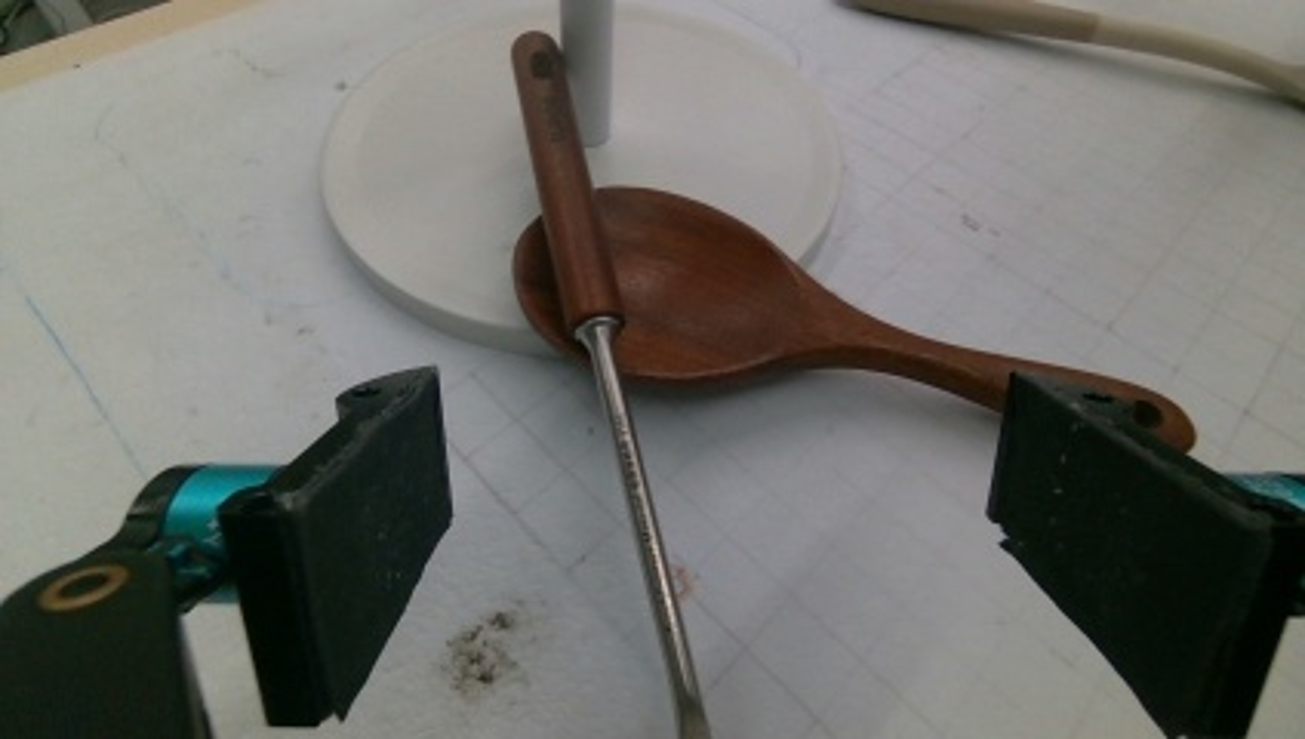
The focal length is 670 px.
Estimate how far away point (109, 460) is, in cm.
19.9
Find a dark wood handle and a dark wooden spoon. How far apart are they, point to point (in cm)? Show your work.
Dark wood handle: pixel (577, 241), depth ≈ 19.7 cm
Dark wooden spoon: pixel (730, 318), depth ≈ 21.0 cm
Offset in the image plane ≈ 5.1 cm
Depth offset = 21.0 − 19.7 = 1.3 cm
Distance = √(offset in the image plane² + depth offset²) = √(5.1² + 1.3²) = 5.3 cm
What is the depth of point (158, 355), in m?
0.220
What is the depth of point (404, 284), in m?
0.227
